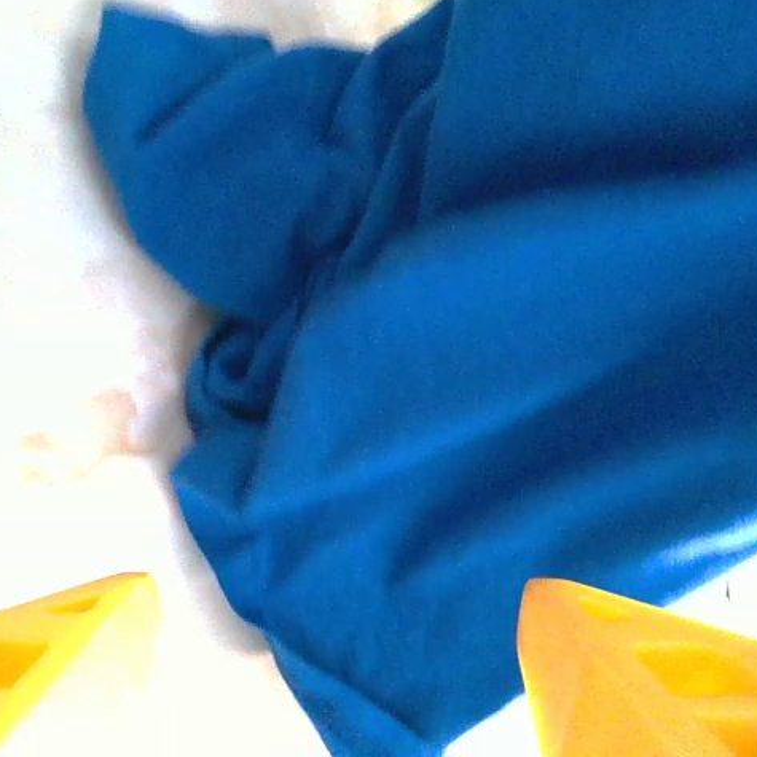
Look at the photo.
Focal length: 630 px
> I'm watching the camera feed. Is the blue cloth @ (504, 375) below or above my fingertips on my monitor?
above
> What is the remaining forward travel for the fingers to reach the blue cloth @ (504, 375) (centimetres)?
~8.3 centimetres
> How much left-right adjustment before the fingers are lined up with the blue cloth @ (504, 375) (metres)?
right by 0.044 metres
